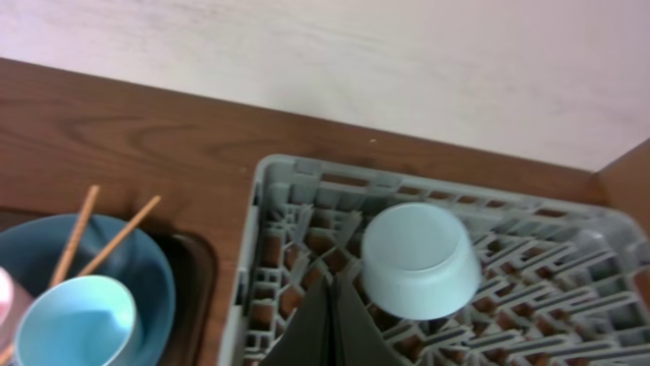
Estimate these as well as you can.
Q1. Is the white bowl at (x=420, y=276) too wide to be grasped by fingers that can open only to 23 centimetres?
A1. No

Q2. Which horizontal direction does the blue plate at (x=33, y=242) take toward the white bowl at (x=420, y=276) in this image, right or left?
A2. Right

